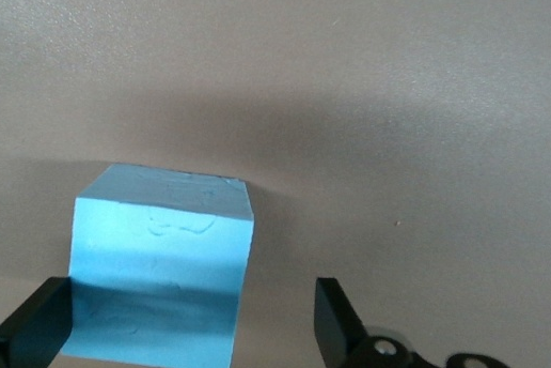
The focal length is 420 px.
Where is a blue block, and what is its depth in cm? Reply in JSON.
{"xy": [163, 236], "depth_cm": 14.0}
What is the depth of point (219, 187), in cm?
17.8
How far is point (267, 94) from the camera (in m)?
0.19
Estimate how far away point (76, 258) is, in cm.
14.1
